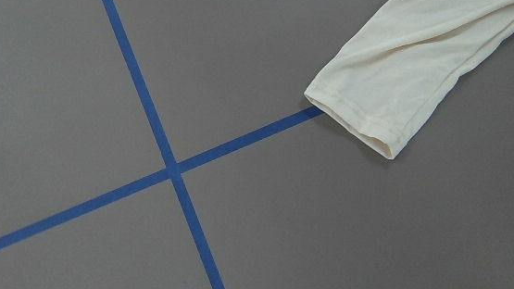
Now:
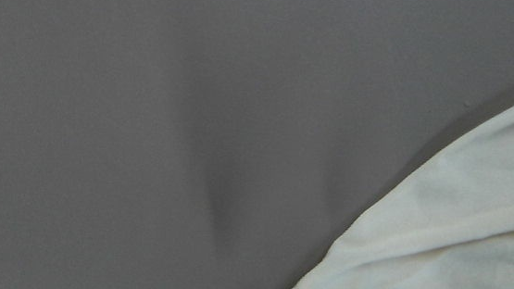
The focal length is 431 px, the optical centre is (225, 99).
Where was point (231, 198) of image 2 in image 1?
[273, 48]
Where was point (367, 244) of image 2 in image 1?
[343, 56]
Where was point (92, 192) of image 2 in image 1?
[210, 53]
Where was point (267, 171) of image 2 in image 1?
[288, 34]
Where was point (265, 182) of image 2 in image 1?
[288, 39]
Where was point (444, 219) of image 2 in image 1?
[384, 41]
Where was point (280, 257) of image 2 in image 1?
[302, 71]
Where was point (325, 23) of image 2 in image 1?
out of view
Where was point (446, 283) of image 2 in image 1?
[392, 72]
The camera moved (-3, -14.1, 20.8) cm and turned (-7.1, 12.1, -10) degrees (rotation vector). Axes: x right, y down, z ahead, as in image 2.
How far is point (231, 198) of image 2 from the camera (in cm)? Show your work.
In image 1: (273, 48)
Lens distortion: small
Without the rotation = (273, 48) rotated by (7.1, -12.1, 10) degrees = (195, -6)
Parallax in y = -6 - 198 = -204 px
Pixels from centre = -6 - 99 = -105 px
Depth = (focal length * move down - pixels from centre * move ahead) / parallax = (431 * (-14.1) - (-105) * 20.8) / (-204) = (-6077.1 - (-2184)) / (-204) = -3893.1 / (-204) = 19.1 cm
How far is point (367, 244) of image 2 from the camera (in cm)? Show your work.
In image 1: (343, 56)
Lens distortion: small
Without the rotation = (343, 56) rotated by (7.1, -12.1, 10) degrees = (261, 17)
Parallax in y = 17 - 244 = -227 px
Pixels from centre = 17 - 99 = -82 px
Depth = (focal length * move down - pixels from centre * move ahead) / parallax = (431 * (-14.1) - (-82) * 20.8) / (-227) = (-6077.1 - (-1705.6)) / (-227) = -4371.5 / (-227) = 19.3 cm
